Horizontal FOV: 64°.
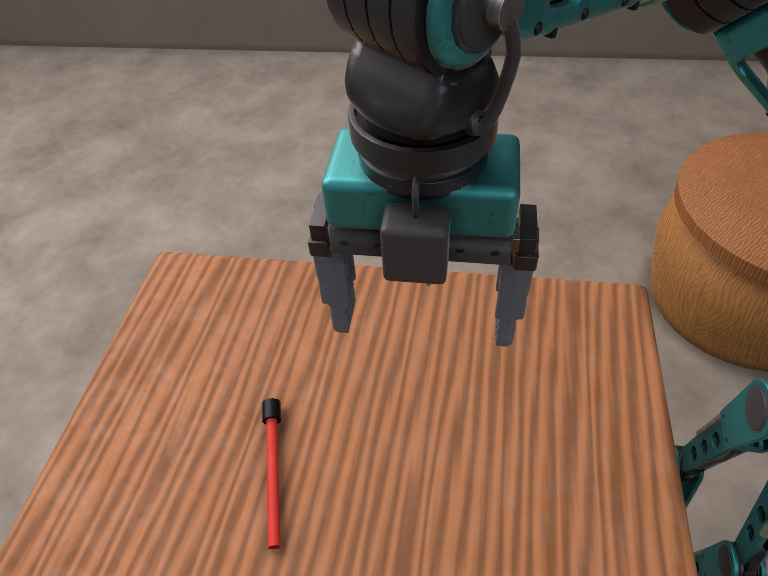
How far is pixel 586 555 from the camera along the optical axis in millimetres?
762

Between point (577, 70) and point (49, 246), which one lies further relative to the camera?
point (577, 70)

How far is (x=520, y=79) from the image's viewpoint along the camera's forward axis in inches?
116.73

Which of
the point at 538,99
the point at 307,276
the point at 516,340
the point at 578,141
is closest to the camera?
the point at 516,340

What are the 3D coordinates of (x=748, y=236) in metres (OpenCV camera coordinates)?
(0.952, -0.134, 1.592)

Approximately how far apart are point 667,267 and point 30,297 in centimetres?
216.0

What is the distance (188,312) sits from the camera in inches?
41.69

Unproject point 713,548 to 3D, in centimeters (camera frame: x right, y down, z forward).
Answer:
(60.1, 47.5, 111.1)

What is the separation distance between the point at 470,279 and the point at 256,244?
1.400 meters

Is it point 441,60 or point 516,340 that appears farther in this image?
point 516,340

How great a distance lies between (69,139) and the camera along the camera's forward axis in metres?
2.840

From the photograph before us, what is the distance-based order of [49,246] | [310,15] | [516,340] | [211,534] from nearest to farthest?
[211,534], [516,340], [49,246], [310,15]

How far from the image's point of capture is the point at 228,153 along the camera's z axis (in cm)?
270.0

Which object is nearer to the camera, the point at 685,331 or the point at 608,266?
the point at 685,331

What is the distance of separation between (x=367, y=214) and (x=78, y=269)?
227.4 cm

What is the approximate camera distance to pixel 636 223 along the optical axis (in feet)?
7.456

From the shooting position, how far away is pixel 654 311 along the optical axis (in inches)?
78.76

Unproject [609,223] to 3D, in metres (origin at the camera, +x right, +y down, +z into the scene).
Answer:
(0.844, -0.241, 2.280)

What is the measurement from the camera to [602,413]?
2.916 feet

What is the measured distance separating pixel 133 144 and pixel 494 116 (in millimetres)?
2857

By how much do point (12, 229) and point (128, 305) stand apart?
2.383 feet

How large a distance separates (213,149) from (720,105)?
2280 millimetres

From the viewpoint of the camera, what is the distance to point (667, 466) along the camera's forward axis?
2.727 feet
